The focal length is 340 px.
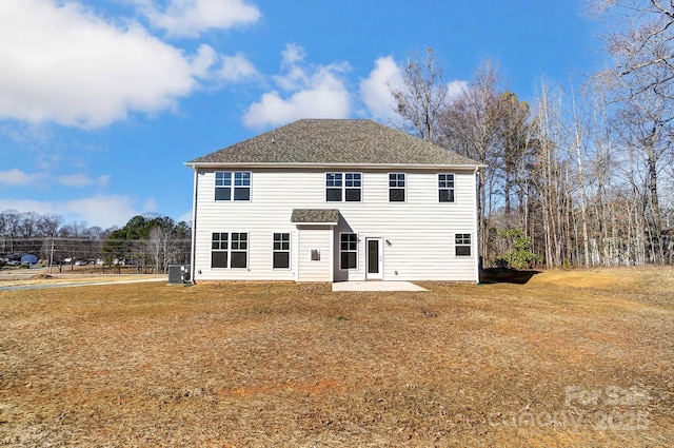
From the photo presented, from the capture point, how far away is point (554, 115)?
23906mm

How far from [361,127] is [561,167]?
49.3 ft

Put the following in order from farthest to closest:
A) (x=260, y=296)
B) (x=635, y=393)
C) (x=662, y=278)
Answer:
(x=662, y=278)
(x=260, y=296)
(x=635, y=393)

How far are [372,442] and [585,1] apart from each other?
14371 millimetres

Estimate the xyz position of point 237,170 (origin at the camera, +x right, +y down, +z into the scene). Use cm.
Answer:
(-441, -238, 1511)

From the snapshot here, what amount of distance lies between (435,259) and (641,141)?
1673cm

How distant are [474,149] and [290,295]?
767 inches

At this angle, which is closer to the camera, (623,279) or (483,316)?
(483,316)

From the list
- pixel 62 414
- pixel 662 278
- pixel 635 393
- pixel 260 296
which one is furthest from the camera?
pixel 662 278

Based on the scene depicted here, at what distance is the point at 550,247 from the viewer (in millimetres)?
22922

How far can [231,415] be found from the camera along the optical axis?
131 inches

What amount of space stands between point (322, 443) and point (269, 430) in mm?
535

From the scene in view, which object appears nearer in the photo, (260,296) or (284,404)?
(284,404)

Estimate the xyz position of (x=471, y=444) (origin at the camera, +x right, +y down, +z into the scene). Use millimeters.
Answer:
(1129, 1851, 2865)

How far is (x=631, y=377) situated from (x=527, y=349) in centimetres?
136

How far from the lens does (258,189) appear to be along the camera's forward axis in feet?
49.5

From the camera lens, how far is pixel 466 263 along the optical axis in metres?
15.2

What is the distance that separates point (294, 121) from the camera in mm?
18703

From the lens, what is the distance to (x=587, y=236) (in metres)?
22.4

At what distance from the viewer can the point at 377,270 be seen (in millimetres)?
15125

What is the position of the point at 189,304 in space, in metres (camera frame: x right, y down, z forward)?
(-4.29, 2.32, 9.88)

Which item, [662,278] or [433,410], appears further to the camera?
[662,278]

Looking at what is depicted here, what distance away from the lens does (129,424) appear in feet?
10.3
